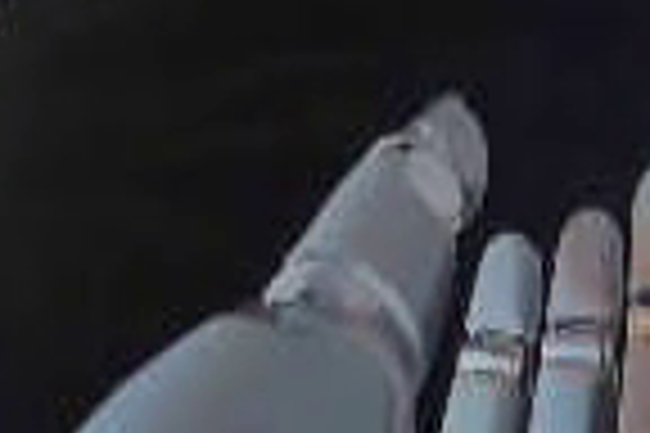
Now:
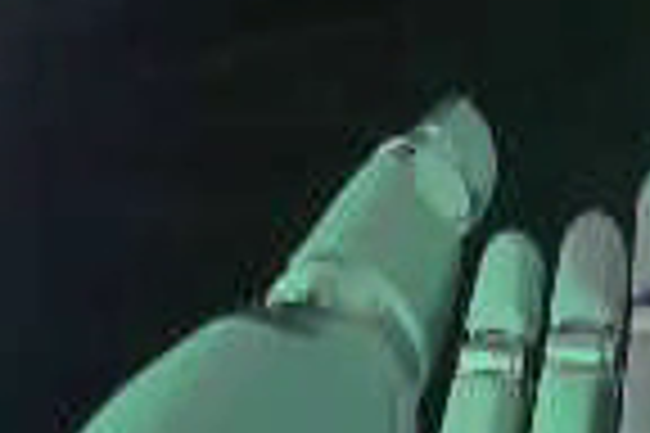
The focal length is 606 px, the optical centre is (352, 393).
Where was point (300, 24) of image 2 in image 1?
[311, 48]
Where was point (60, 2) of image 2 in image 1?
[73, 17]
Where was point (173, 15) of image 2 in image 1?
[186, 35]
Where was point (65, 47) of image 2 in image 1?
[77, 62]
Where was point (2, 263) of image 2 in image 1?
[11, 274]
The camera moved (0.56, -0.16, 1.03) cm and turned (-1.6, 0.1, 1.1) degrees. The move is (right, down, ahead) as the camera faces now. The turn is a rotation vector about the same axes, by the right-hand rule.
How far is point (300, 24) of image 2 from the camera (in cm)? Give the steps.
Same point in image 1: (311, 48)
Lens distortion: too large to triangulate
Depth by eye ≈ 74.9 cm
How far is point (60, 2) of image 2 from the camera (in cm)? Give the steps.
Same point in image 1: (73, 17)
Lens distortion: too large to triangulate
Depth by eye ≈ 103.7 cm
